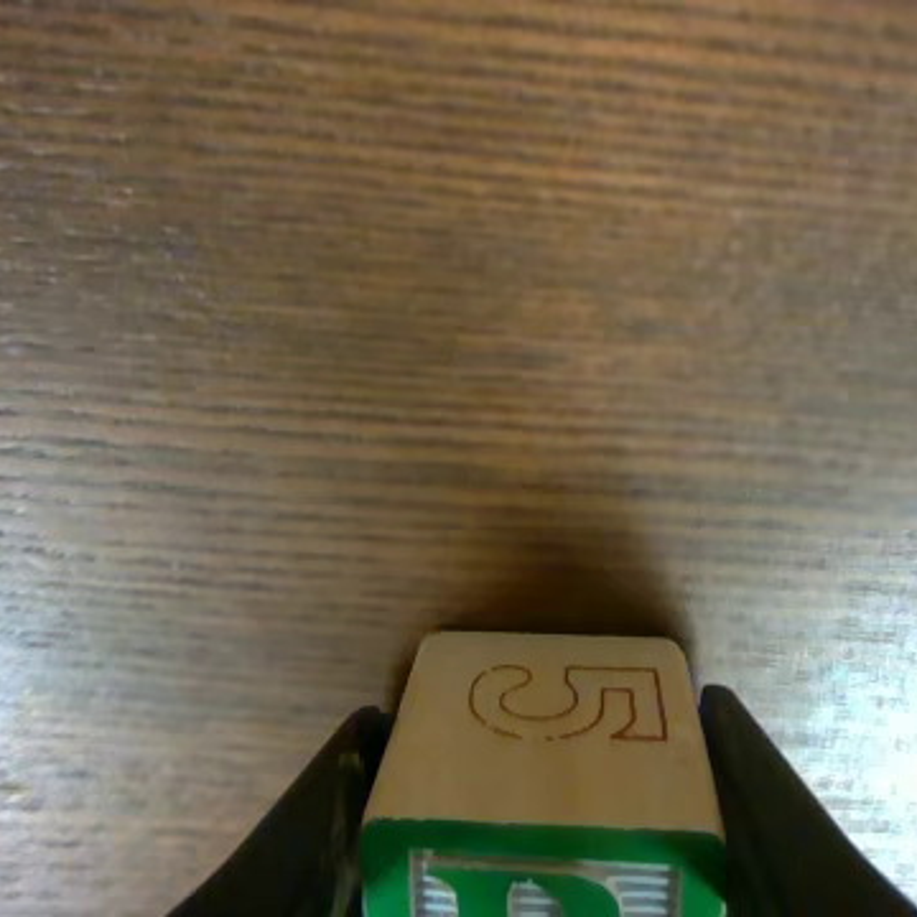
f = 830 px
jaw tip to the wooden cube distance ... 1.0 inches
